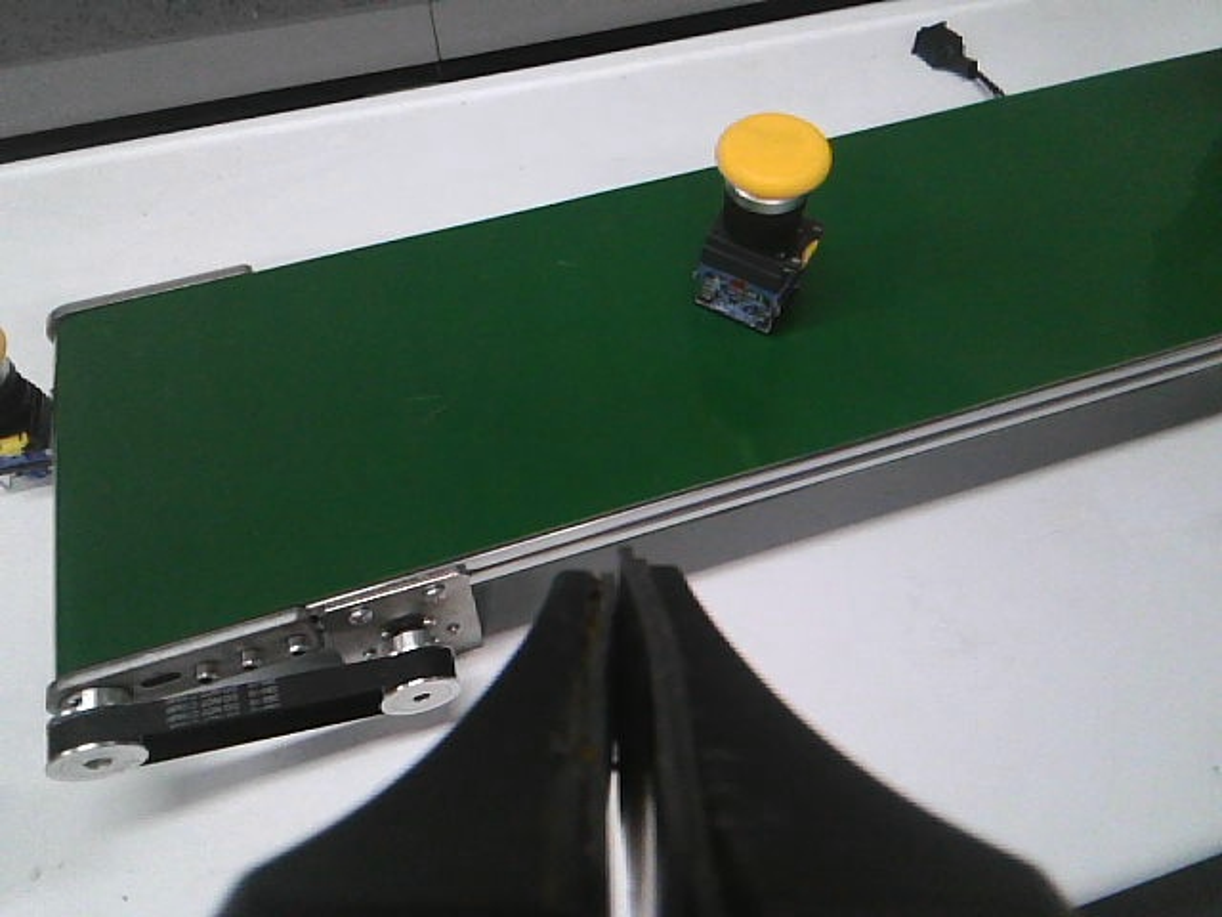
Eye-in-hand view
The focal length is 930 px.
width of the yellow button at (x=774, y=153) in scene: 4 centimeters
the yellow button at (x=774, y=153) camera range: 30 centimeters
